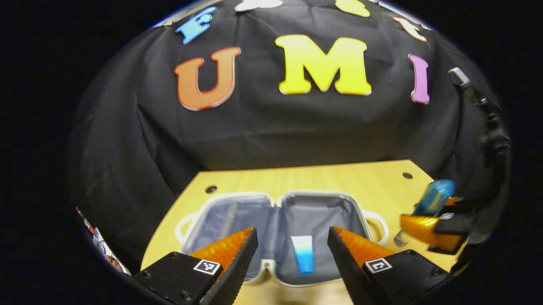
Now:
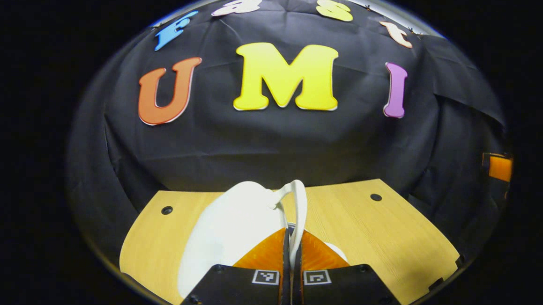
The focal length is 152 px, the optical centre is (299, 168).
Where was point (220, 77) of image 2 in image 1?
[262, 65]
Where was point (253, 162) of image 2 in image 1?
[298, 140]
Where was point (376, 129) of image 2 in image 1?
[406, 112]
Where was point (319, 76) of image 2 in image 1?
[353, 65]
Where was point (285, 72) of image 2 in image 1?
[323, 61]
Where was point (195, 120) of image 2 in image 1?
[240, 104]
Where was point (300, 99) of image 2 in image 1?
[339, 85]
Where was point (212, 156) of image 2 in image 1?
[258, 135]
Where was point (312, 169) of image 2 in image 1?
[350, 147]
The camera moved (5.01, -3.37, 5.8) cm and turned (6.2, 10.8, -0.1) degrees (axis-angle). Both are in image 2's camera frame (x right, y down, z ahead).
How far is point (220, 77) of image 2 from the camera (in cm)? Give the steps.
In image 1: (262, 65)
Lens distortion: too large to triangulate
Depth ≈ 36.3 cm
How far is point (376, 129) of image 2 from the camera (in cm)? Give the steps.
In image 1: (406, 112)
Lens distortion: too large to triangulate
Depth ≈ 54.3 cm
